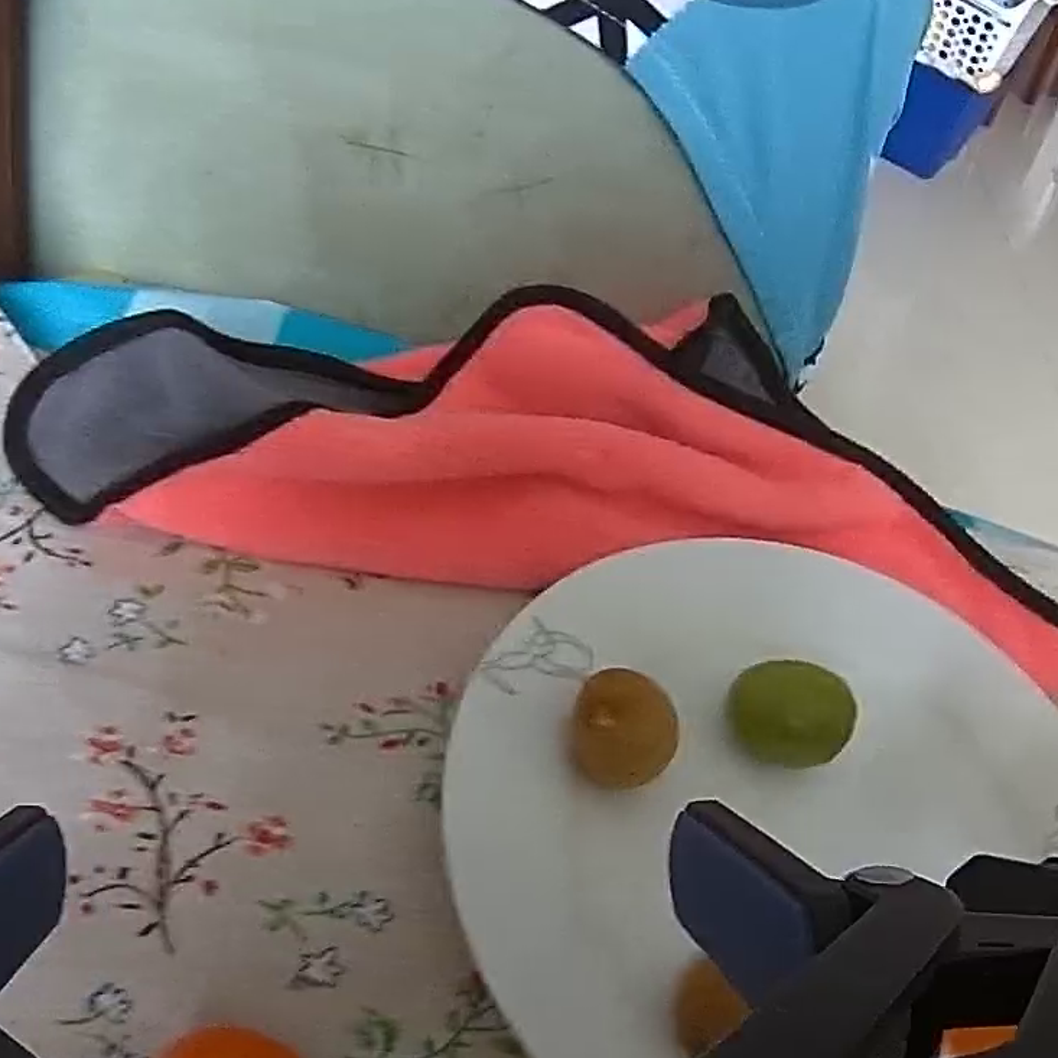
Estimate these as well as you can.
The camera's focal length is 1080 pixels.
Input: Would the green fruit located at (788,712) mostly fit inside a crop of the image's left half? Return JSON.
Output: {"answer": "no"}
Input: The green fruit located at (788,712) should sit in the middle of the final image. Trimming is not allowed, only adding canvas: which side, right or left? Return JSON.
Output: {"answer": "right"}
